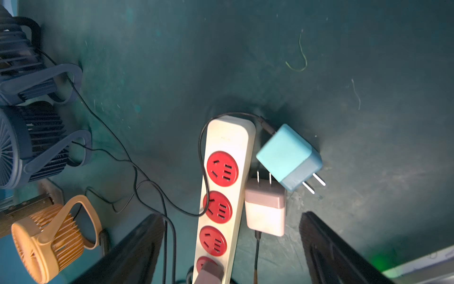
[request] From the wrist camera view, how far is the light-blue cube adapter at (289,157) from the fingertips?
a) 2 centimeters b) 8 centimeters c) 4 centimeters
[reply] b) 8 centimeters
